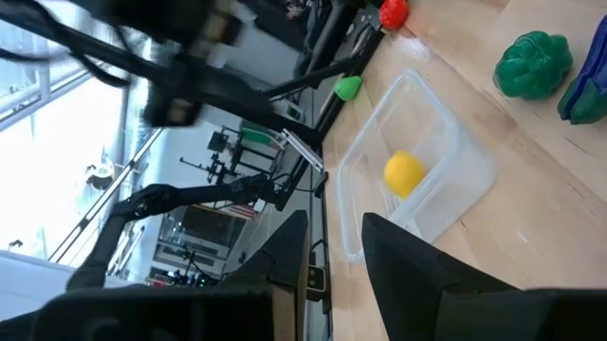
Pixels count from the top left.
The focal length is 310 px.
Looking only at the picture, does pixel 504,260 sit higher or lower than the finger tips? lower
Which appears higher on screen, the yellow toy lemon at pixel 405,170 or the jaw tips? the yellow toy lemon at pixel 405,170
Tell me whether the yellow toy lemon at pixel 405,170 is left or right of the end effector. right
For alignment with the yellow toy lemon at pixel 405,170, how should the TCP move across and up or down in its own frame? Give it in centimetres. right: 9.7 centimetres, down: 5.3 centimetres
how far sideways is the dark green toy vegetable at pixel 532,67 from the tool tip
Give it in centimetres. right: 15.9 centimetres
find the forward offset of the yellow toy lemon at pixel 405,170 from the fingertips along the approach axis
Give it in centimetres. about 20.3 centimetres
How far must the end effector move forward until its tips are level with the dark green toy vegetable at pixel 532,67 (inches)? about 5.5 inches
